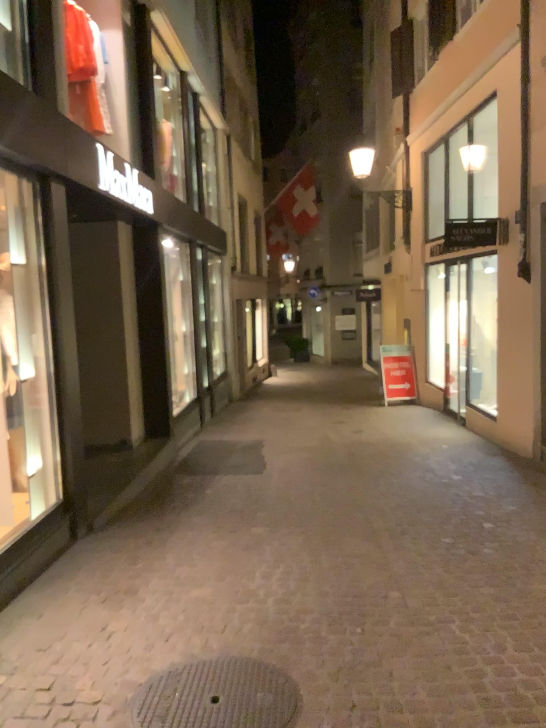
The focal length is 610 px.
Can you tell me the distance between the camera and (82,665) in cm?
283

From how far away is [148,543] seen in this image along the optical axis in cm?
438

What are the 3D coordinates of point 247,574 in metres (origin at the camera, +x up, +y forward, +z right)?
(-1.37, 3.82, -0.15)

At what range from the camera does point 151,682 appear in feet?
8.87

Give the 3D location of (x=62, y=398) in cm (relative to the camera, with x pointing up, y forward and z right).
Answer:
(-31, 445, -152)

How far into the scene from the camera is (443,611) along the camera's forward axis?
130 inches

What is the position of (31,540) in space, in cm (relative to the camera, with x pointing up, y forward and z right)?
(-115, 382, -150)

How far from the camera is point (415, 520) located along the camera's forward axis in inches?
187

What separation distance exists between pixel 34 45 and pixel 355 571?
4082mm

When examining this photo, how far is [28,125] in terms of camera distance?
12.3 feet

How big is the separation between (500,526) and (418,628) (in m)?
1.69

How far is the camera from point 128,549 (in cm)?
426

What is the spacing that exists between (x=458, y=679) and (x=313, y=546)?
5.54 feet

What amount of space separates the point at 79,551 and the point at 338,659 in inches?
82.5

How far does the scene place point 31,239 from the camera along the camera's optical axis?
410 centimetres

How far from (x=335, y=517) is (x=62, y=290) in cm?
273

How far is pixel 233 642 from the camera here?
302cm
